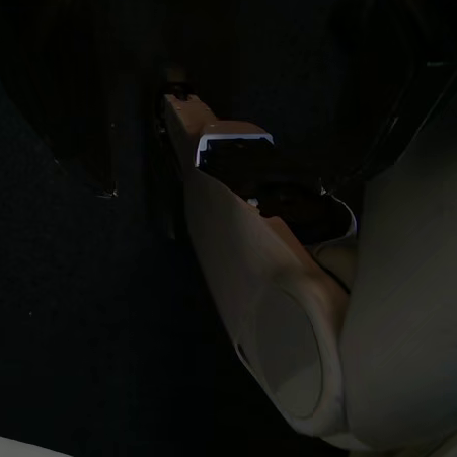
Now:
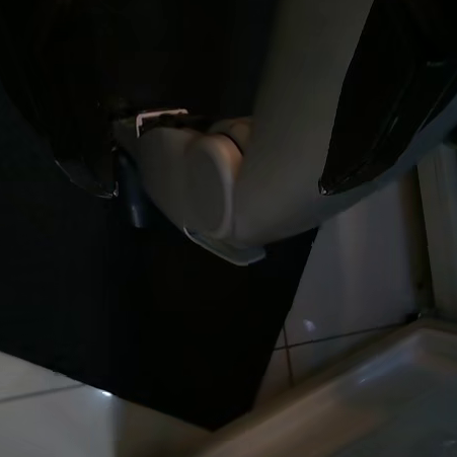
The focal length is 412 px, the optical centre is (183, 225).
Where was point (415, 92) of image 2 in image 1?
on the gripper
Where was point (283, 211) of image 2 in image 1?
moved
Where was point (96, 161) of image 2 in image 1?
on the gripper
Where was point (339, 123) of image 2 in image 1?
on the gripper
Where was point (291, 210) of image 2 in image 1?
moved
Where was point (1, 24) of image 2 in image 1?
on the gripper
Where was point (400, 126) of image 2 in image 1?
on the gripper
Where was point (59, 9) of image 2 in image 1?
on the gripper
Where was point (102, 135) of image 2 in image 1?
on the gripper
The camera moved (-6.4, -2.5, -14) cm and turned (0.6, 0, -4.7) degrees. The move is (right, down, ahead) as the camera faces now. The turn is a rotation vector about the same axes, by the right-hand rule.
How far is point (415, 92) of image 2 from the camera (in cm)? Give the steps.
In image 1: it moves with the camera, so can't triangulate
Depth by eye ~ 7.4 cm
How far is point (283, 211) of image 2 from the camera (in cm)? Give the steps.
In image 1: it moved, so can't triangulate
Depth by eye ~ 23.7 cm
